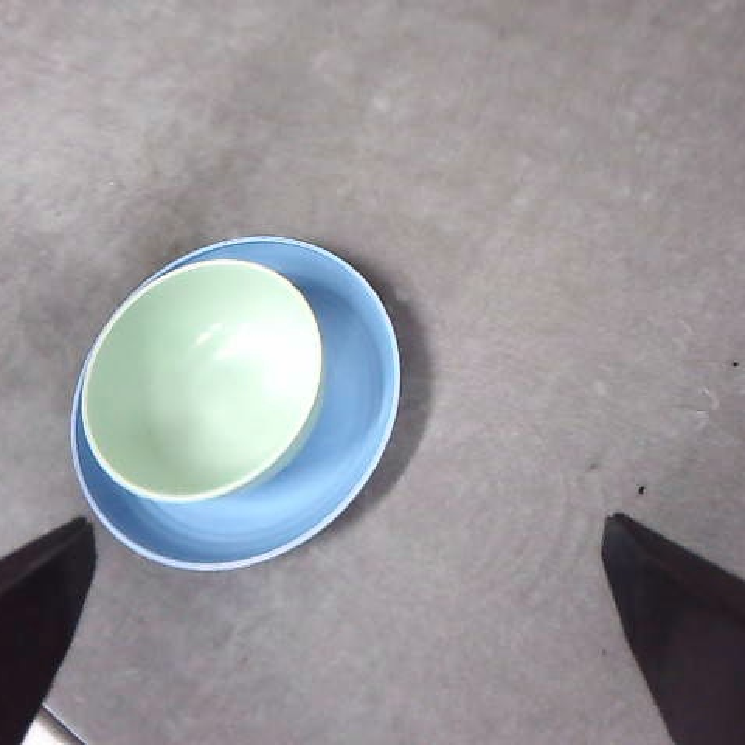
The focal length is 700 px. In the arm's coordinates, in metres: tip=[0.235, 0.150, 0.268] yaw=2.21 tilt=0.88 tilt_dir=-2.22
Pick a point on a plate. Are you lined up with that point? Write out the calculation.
Plate: pixel (360, 374)
Where the gripper would land, going straight down: (508, 652)
Gap right in the picture ≈ -0.067 m
Gap up in the picture ≈ 0.147 m
Picture right, in the arm's axes = (cos(yaw), sin(yaw)) = (cos(2.21), sin(2.21)) = (-0.597, 0.803)
Picture up, in the arm's axes = (-sin(yaw), cos(yaw)) = (-0.803, -0.597)
Move = gap right · picture right + gap up · picture up = -0.067 · (-0.597, 0.803) + 0.147 · (-0.803, -0.597) = (-0.078, -0.142) m
Goal = tip + move = (0.235, 0.150) + (-0.078, -0.142) = (0.157, 0.008) m
Distance to move = √((-0.078)² + (-0.142)²) = 0.162 m
Lined up (within 0.02 m)? 0.162 ≥ 0.02, so no
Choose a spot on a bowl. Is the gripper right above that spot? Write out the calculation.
Bowl: pixel (200, 377)
Where the gripper would land, going straight down: (508, 652)
Gap right in the picture ≈ -0.166 m
Gap up in the picture ≈ 0.154 m
Picture right, in the arm's axes = (cos(yaw), sin(yaw)) = (cos(2.21), sin(2.21)) = (-0.597, 0.803)
Picture up, in the arm's axes = (-sin(yaw), cos(yaw)) = (-0.803, -0.597)
Move = gap right · picture right + gap up · picture up = -0.166 · (-0.597, 0.803) + 0.154 · (-0.803, -0.597) = (-0.025, -0.225) m
Goal = tip + move = (0.235, 0.150) + (-0.025, -0.225) = (0.210, -0.075) m
Distance to move = √((-0.025)² + (-0.225)²) = 0.226 m
Lined up (within 0.02 m)? 0.226 ≥ 0.02, so no
